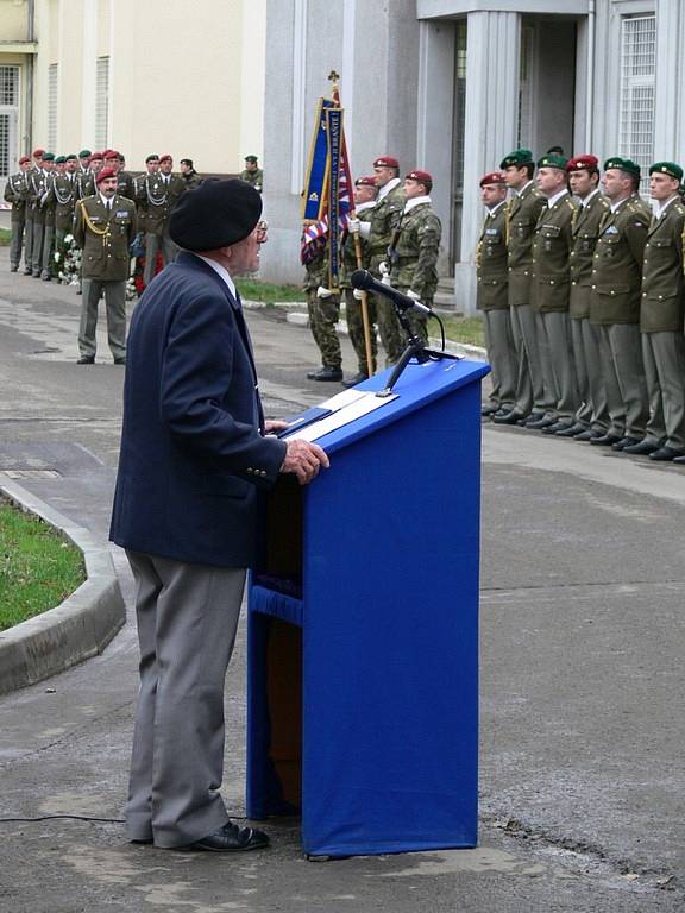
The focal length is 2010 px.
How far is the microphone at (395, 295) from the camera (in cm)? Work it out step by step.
Edge pixels: (352, 277), (430, 309)
Real span parallel to the image plane ≈ 23.5 cm
Span in pixels = sqrt((430 - 352)^2 + (309 - 277)^2) = 84 px
Depth = focal length * real span / span in pixels = 2010 * 23.5 / 84 = 562.3 cm
